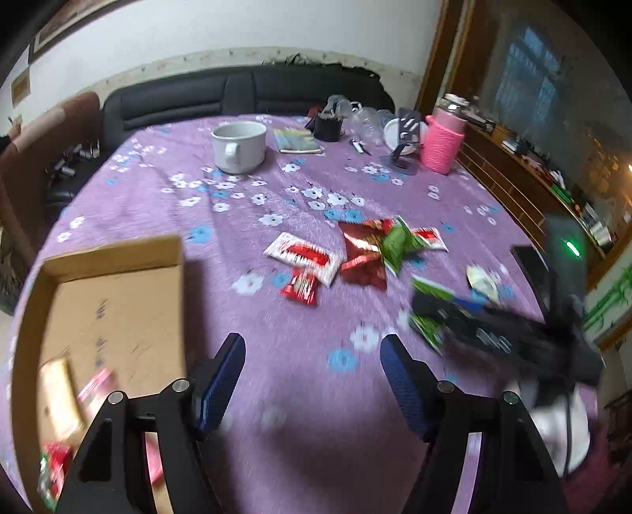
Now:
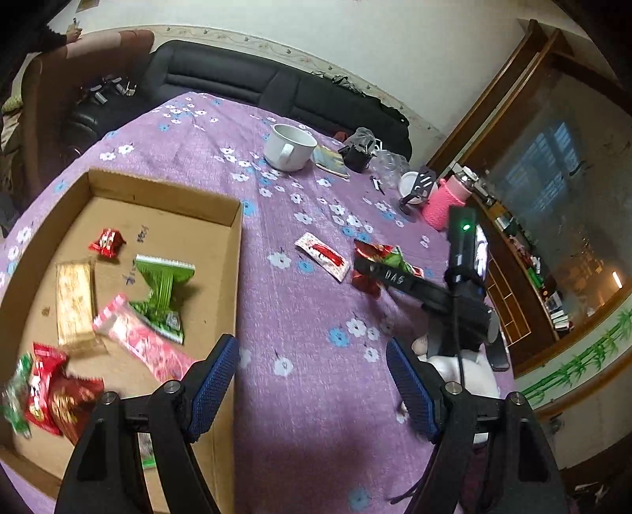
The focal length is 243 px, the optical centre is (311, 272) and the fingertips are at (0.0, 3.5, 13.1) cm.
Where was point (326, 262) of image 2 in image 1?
[306, 265]
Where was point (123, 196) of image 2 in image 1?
[81, 273]
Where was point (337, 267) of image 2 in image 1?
[322, 267]
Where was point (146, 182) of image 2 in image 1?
[89, 254]
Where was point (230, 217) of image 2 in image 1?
[174, 255]
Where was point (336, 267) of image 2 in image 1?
[321, 267]
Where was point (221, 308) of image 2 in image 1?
[182, 371]
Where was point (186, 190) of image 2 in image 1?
[127, 246]
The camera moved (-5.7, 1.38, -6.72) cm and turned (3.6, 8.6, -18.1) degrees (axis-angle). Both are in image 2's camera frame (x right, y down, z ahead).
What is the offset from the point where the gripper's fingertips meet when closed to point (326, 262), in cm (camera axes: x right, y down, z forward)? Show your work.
Match in image 1: (306, 265)
Lens distortion: small
Without the rotation = (306, 265) rotated by (-3.6, -8.6, 18.1) degrees = (270, 273)
Shift in x = 270 - 326 = -56 px
Pixels from centre = 270 - 311 = -41 px
Depth = (focal length · move right - pixels from centre · move ahead) / shift = (243 · (-5.7) - (-41) · (-6.72)) / (-56) = (-1385.1 - 275.52) / (-56) = -1660.62 / (-56) = 29.7 cm
Right of the camera ≈ 1.7 cm
Down from the camera ≈ -1.3 cm
Offset = (right, down, depth) - fingertips = (1.7, -1.3, 29.7) - (0.0, 3.5, 13.1) = (1.7, -4.8, 16.6) cm
Would the fingertips close on that exact spot? no
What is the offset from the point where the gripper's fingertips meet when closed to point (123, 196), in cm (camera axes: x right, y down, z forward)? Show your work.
Match in image 1: (81, 273)
Lens distortion: too large to triangulate
Estimated depth ≈ 20.8 cm
Right of the camera ≈ -21.8 cm
Down from the camera ≈ -8.8 cm
Offset = (right, down, depth) - fingertips = (-21.8, -8.8, 20.8) - (0.0, 3.5, 13.1) = (-21.8, -12.3, 7.7) cm
Would the fingertips close on that exact spot? no
